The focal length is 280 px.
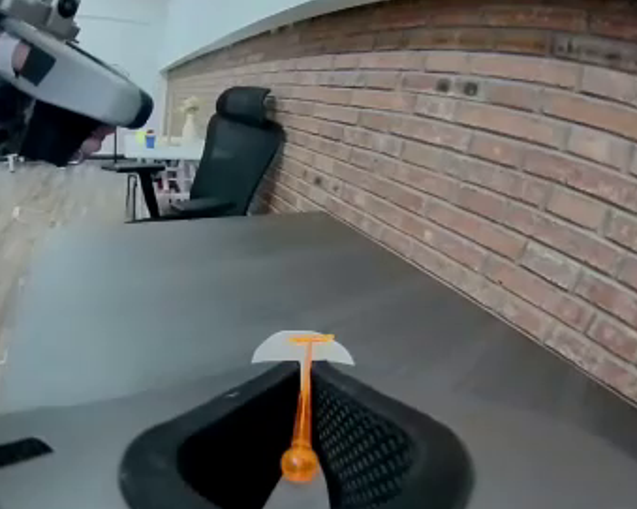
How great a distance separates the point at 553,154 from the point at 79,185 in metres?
3.739

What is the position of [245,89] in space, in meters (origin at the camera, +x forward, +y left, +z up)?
(1.096, 0.319, 0.716)

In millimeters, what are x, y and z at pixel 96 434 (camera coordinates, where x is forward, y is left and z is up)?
(211, 210, -179)

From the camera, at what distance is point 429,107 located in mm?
593

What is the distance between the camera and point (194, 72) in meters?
1.999

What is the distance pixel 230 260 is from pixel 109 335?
0.271m

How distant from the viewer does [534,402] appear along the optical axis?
34.4cm

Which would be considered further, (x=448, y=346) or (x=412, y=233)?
(x=412, y=233)

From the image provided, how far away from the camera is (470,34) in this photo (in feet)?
1.552

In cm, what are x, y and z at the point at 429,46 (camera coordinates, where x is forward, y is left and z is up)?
(55.2, -26.8, 49.0)

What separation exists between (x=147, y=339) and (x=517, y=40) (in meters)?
0.816

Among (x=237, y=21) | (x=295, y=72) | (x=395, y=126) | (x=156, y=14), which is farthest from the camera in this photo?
(x=156, y=14)

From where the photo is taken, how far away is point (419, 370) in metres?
0.386

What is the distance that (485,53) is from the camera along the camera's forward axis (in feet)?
1.518

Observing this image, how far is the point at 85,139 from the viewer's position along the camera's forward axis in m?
0.141

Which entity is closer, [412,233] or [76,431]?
[76,431]

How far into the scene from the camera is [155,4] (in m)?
2.540

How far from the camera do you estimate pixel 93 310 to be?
0.343m

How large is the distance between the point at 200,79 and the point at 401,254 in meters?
2.128

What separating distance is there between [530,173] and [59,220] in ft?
9.305

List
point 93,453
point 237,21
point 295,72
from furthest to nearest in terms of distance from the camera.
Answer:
point 237,21 → point 295,72 → point 93,453

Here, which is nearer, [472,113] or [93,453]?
[93,453]

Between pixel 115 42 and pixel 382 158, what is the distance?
13.304 ft
